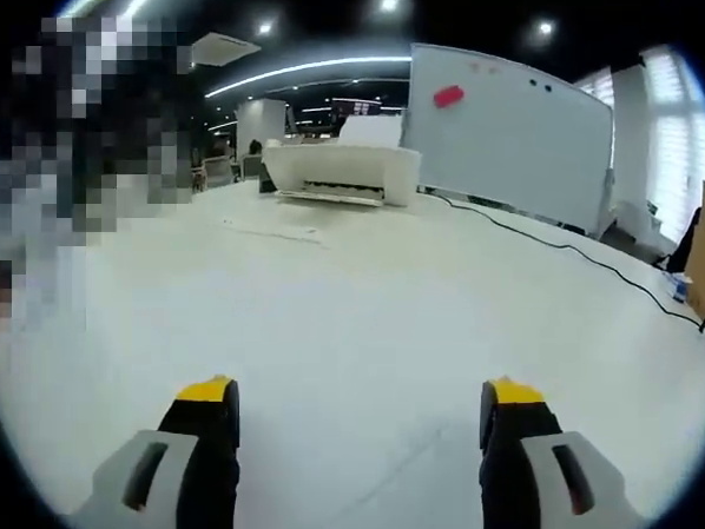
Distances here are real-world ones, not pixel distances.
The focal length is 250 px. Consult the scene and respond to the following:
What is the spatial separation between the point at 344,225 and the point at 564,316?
0.367 metres

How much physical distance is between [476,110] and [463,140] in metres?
0.137

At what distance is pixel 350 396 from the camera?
0.429 ft

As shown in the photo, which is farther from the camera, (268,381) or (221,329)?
(221,329)

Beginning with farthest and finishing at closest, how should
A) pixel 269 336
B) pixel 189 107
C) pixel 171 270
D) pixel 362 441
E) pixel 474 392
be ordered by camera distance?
1. pixel 189 107
2. pixel 171 270
3. pixel 269 336
4. pixel 474 392
5. pixel 362 441

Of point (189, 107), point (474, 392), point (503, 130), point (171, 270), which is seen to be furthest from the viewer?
point (189, 107)

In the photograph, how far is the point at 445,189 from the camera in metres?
0.842

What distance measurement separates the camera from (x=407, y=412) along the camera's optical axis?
0.119 metres

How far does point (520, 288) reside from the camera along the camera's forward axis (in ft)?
0.835

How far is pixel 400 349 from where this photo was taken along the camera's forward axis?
0.168 metres

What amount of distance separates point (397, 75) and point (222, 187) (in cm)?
474.5

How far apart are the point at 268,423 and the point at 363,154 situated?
58.0 cm

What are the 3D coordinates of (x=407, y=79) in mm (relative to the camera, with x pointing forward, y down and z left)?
(3932, -3784, -1077)

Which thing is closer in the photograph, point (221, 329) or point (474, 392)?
point (474, 392)

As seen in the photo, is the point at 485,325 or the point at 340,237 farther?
the point at 340,237

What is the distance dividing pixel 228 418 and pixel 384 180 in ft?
1.965

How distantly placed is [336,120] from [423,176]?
7.848ft

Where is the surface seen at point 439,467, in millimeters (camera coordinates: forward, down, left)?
(86, 99, -42)

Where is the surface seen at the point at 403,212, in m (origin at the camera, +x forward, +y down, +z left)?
(0.559, -0.121, -0.118)

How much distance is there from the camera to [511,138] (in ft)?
2.228

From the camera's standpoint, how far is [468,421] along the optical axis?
0.359 ft

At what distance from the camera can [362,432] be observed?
4.25 inches

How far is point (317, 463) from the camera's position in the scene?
9.0 cm
